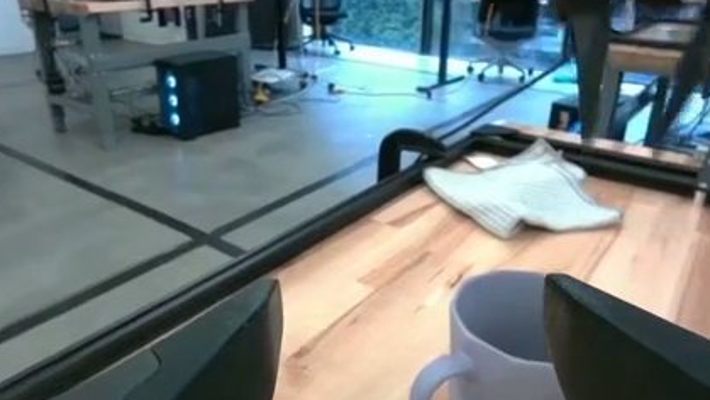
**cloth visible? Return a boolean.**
True

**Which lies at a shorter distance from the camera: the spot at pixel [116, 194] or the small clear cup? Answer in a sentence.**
This photo doesn't show any small clear cup.

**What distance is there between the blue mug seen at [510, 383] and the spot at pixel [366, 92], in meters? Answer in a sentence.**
Going straight from the blue mug seen at [510, 383] to the spot at pixel [366, 92] covers 4.30 meters.

